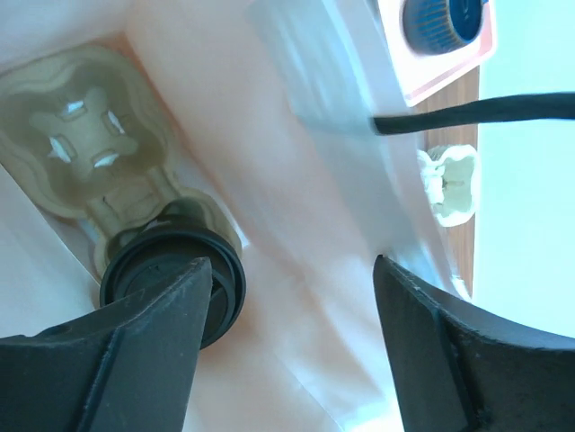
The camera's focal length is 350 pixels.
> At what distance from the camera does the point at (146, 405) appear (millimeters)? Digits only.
84
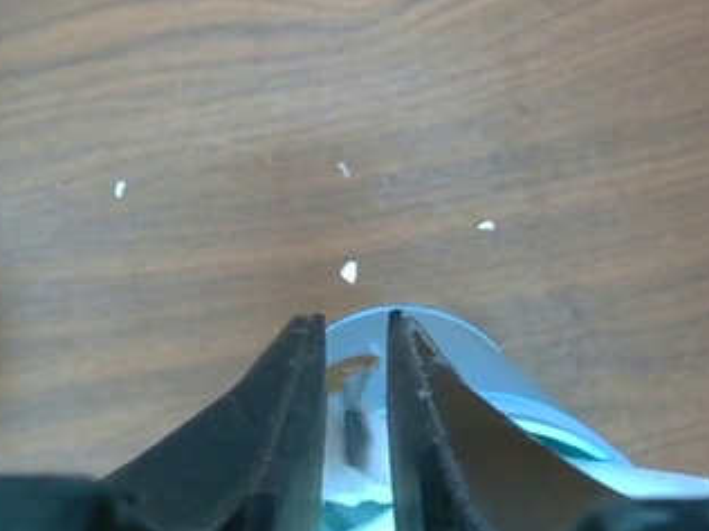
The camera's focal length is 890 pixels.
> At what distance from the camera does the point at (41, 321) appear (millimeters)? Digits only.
340
